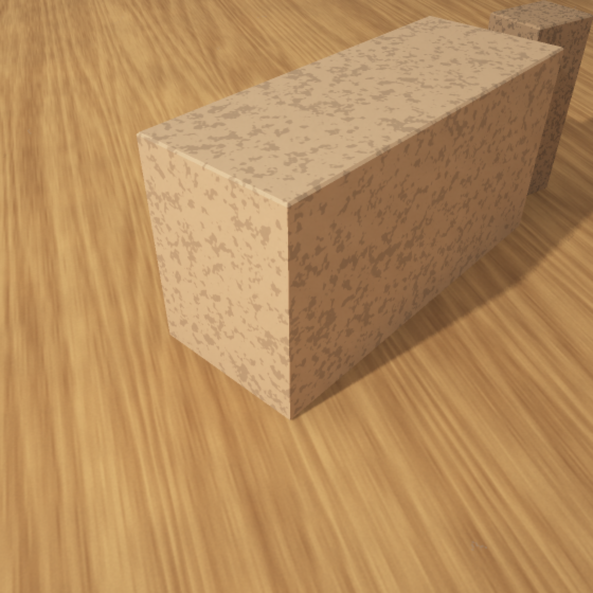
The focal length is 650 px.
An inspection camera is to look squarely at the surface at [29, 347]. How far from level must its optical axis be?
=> 90 degrees.
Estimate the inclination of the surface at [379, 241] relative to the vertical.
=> 0 degrees.
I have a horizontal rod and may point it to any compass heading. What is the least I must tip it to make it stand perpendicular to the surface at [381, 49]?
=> 90 degrees.
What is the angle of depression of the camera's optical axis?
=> 39 degrees.
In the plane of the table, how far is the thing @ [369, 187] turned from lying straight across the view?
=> 48 degrees.
